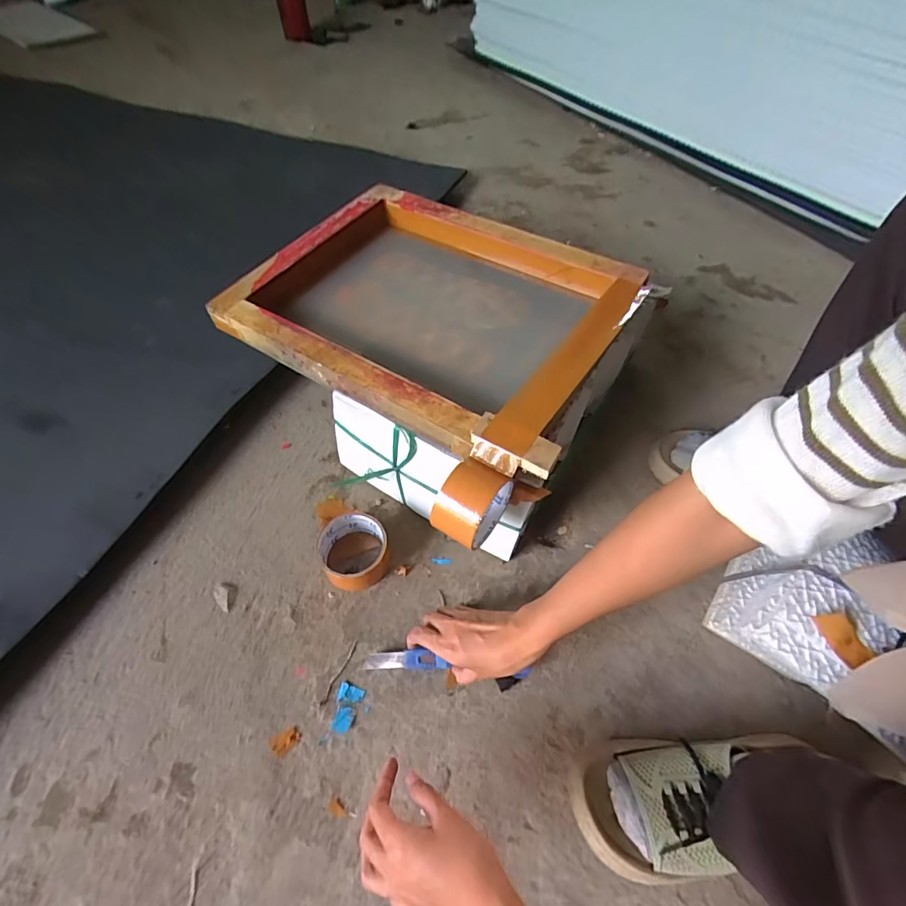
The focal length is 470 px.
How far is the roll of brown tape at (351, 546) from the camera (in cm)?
57.5
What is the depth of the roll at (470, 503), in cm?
47.1
